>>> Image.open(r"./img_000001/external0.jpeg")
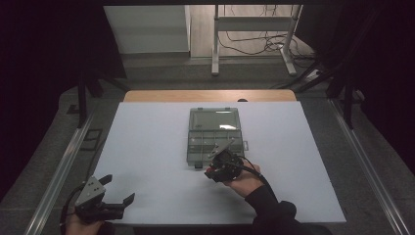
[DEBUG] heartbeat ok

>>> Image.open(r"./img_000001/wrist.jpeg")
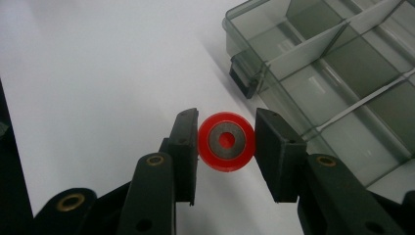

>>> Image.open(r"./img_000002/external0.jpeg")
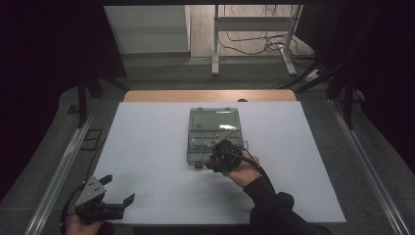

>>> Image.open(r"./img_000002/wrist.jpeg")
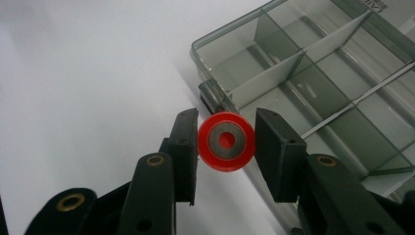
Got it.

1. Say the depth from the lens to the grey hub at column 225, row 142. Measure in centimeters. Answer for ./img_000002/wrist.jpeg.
It's about 9.0 cm away.
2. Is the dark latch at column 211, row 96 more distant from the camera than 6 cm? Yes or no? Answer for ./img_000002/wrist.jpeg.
yes
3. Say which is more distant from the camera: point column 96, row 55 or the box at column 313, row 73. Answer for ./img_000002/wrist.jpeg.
The farther one is point column 96, row 55.
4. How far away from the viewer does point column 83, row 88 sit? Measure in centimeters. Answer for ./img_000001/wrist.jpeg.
Estimated at 18.2 cm.
